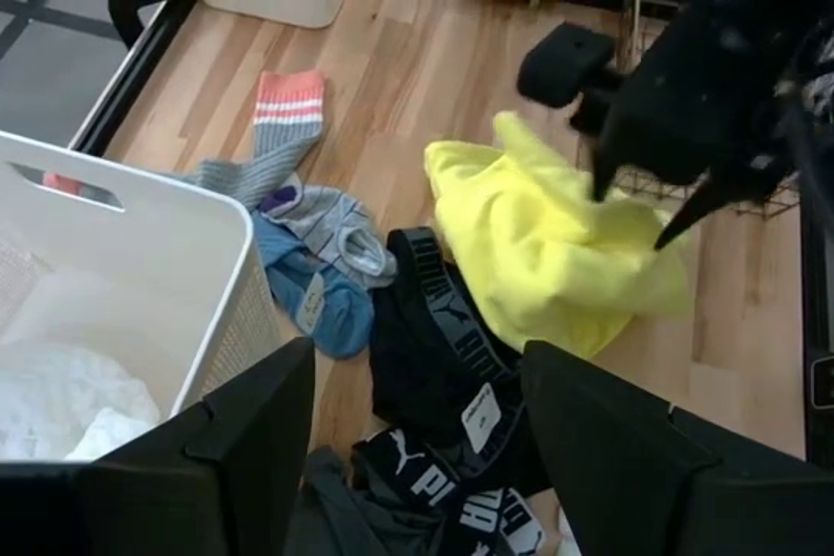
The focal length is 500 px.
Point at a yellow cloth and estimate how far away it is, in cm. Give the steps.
Pixel: (566, 272)
Endpoints: (463, 274), (622, 195)
Size in pixels = sqrt((622 - 463)^2 + (274 - 195)^2) = 178 px
True size ≈ 13.2 cm
Distance from the camera = focal length * true size / size in pixels = 500 * 13.2 / 178 = 37.1 cm
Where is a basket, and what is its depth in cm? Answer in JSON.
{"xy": [14, 261], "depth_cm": 45.1}
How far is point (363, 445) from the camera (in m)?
0.402
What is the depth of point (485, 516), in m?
0.381
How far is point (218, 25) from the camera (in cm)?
62.7
